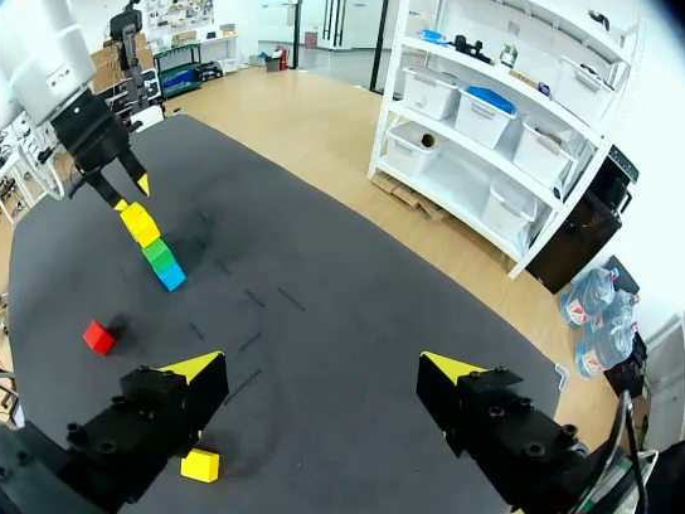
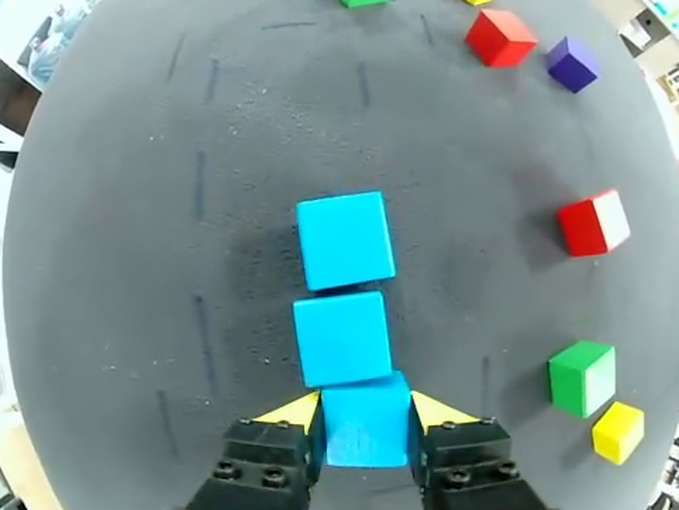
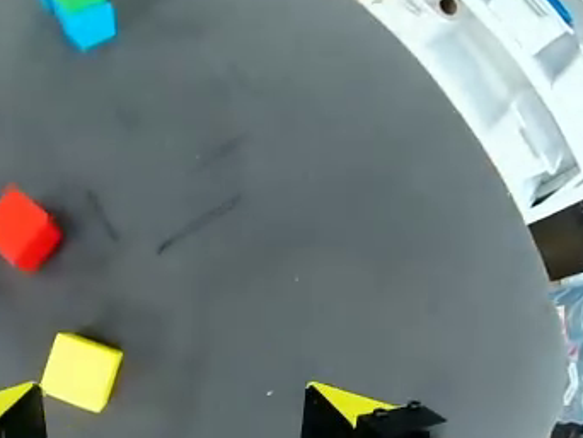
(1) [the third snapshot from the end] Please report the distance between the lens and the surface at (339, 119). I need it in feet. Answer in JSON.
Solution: {"value_ft": 7.4}
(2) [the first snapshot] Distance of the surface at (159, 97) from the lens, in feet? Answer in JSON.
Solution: {"value_ft": 6.7}
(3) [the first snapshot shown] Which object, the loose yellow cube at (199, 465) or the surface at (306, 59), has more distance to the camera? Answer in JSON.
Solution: {"value": "surface at (306, 59)"}
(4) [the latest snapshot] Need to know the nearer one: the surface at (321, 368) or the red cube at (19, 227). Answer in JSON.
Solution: {"value": "red cube at (19, 227)"}
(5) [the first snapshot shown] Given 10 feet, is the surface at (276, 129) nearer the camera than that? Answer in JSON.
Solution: {"value": true}
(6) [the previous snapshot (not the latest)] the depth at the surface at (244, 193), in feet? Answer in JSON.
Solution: {"value_ft": 0.4}
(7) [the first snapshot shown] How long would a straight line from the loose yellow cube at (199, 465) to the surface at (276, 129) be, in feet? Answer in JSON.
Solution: {"value_ft": 7.5}
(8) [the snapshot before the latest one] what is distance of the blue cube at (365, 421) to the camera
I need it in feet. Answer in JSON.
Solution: {"value_ft": 0.3}
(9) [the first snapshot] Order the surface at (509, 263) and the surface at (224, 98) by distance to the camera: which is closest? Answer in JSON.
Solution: {"value": "surface at (509, 263)"}
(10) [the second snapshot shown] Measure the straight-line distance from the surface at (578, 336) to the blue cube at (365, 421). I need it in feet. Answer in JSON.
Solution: {"value_ft": 0.5}
